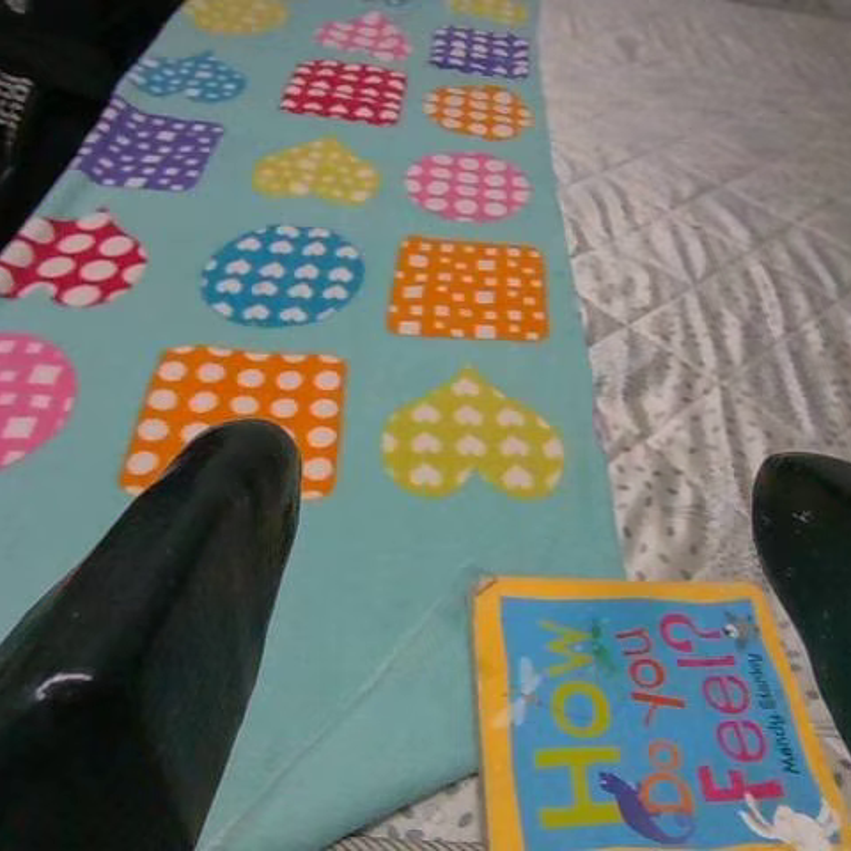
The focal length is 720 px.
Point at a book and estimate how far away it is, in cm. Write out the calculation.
Pixel: (656, 726)
Edge pixels: (479, 714), (807, 714)
Apparent size = 807 - 479 = 328 px
Physical size ≈ 18.5 cm
Depth = focal length · physical size / apparent size = 720 · 18.5 / 328 = 40.6 cm
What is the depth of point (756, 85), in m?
1.004
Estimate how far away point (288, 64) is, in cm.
85.3
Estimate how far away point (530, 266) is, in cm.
65.9
